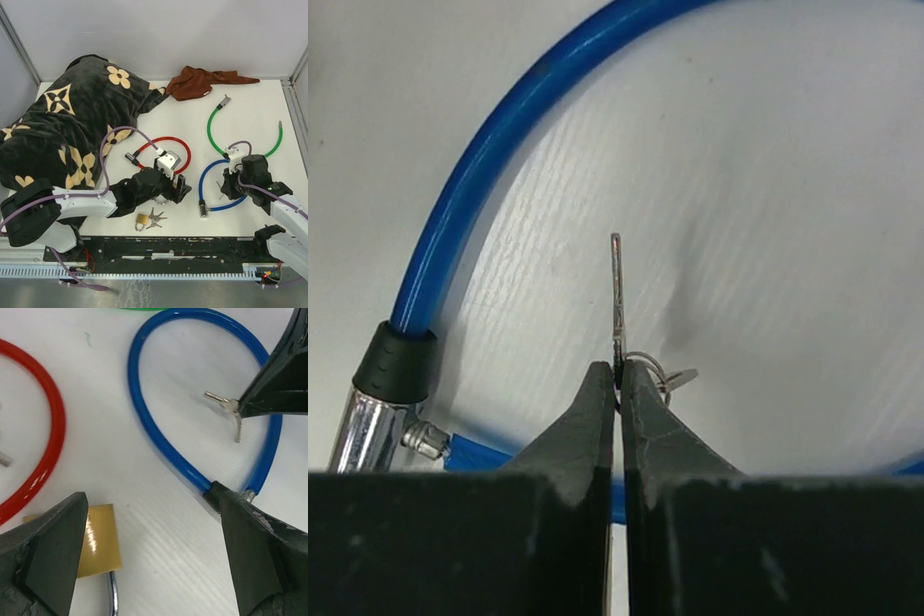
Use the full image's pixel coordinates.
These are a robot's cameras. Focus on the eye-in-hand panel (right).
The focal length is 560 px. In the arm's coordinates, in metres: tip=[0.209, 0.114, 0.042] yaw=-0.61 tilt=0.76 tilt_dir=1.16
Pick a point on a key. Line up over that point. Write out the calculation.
Key: pixel (616, 290)
Going straight down, the gripper lands at: (640, 346)
Error right in the image ≈ -0.007 m
Error up in the image ≈ 0.018 m
Image right, in the arm's axes = (cos(yaw), sin(yaw)) = (cos(-0.61), sin(-0.61)) = (0.820, -0.573)
Image up, in the arm's axes = (-sin(yaw), cos(yaw)) = (0.573, 0.820)
Move = error right · image right + error up · image up = -0.007 · (0.820, -0.573) + 0.018 · (0.573, 0.820) = (0.005, 0.019) m
Goal = tip + move = (0.209, 0.114) + (0.005, 0.019) = (0.214, 0.133) m
Length of the move = √(0.005² + 0.019²) = 0.01965 m
Lined up already (within 0.02 m)? 0.01965 < 0.02, so yes
